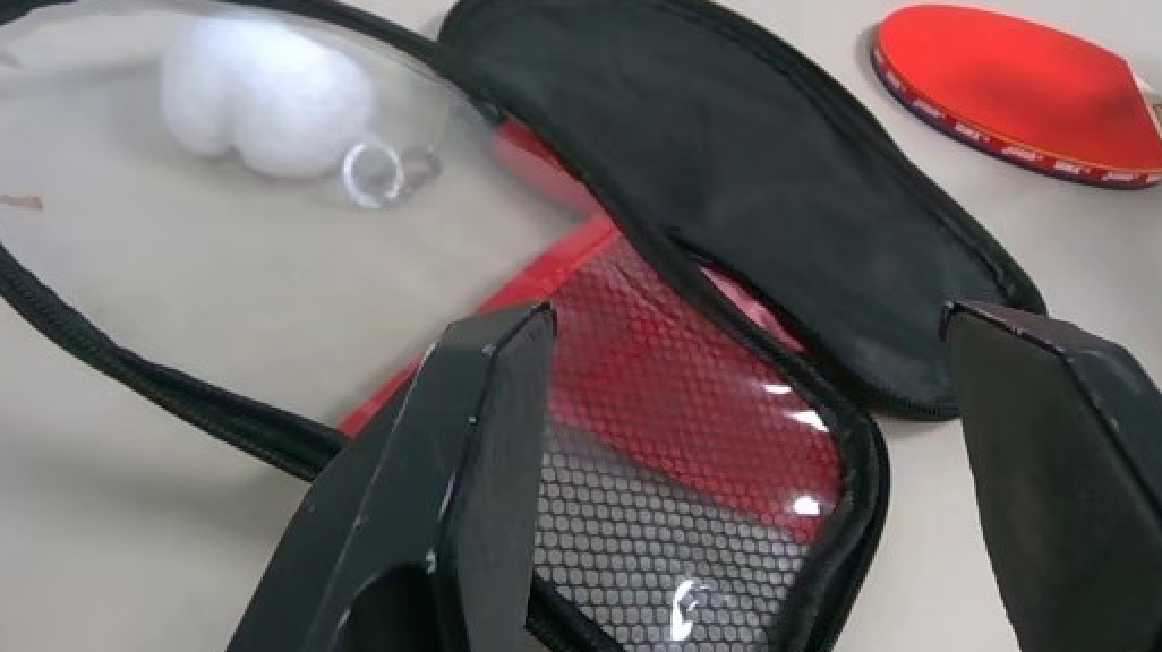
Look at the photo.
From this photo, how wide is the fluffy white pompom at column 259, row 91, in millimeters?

46 millimeters.

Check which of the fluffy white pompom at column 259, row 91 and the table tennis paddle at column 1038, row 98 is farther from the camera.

The table tennis paddle.

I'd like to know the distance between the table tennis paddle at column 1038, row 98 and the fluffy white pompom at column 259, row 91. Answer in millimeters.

352 millimeters.

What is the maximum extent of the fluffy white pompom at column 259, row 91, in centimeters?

6.6 centimeters.

